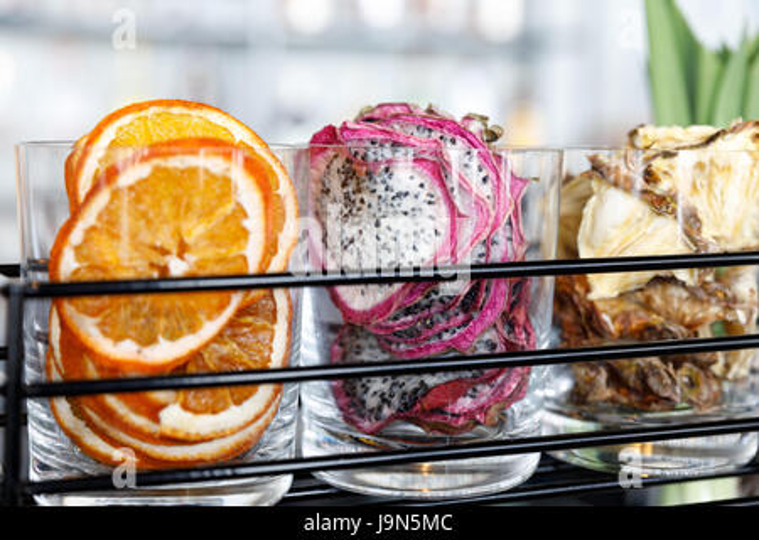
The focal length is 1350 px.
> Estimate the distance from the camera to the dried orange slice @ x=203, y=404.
37.2 centimetres.
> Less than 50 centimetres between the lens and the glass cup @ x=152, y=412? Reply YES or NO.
YES.
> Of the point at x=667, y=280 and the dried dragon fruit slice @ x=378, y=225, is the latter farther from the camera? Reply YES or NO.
NO.
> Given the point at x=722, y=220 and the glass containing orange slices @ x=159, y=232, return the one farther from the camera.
The point at x=722, y=220.
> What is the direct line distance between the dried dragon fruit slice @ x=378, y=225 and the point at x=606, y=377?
11.9 centimetres.
